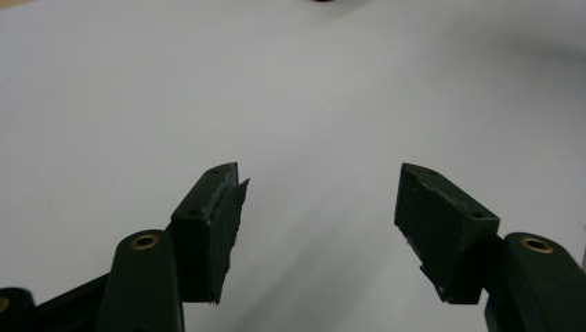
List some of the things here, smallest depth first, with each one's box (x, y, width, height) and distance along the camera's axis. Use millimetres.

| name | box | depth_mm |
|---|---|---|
| small dark object | [95, 230, 89, 102] | 65 |
| small dark object | [395, 165, 191, 167] | 68 |
| small dark object | [167, 163, 80, 140] | 83 |

